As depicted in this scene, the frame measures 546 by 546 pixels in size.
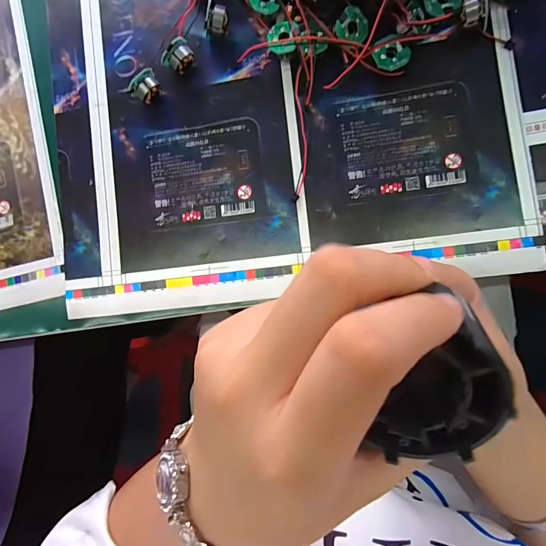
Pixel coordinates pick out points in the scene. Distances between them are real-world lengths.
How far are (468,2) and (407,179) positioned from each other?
9.9cm

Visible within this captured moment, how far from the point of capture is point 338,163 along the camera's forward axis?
215 millimetres

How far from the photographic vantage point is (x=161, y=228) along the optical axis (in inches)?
9.04

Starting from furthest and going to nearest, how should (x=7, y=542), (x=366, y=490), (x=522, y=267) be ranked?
(x=7, y=542), (x=522, y=267), (x=366, y=490)

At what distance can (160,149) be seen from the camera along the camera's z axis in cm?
23.0

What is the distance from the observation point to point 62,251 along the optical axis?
0.239 m

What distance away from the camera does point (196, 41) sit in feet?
0.750

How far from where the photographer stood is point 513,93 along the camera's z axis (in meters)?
0.201

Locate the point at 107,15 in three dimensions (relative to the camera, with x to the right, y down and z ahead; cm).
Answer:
(-11.7, -18.1, 23.9)

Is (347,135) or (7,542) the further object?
(7,542)

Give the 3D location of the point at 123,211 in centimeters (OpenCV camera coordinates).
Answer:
(-10.2, -4.2, 23.5)

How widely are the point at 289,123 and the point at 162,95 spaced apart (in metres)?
0.091

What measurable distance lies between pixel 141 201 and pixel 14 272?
0.343ft

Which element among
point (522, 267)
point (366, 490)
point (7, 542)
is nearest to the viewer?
point (366, 490)

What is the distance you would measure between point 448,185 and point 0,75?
31.9cm

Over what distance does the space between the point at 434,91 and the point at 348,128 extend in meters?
0.055

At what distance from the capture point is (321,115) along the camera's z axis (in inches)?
8.56

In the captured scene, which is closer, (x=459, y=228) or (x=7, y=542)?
(x=459, y=228)

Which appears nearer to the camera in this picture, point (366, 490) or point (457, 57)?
point (366, 490)

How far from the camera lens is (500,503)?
0.222 meters

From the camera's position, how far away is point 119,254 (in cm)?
23.3

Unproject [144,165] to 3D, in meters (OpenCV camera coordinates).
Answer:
(-0.087, -0.073, 0.231)

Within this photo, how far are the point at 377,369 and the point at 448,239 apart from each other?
164mm
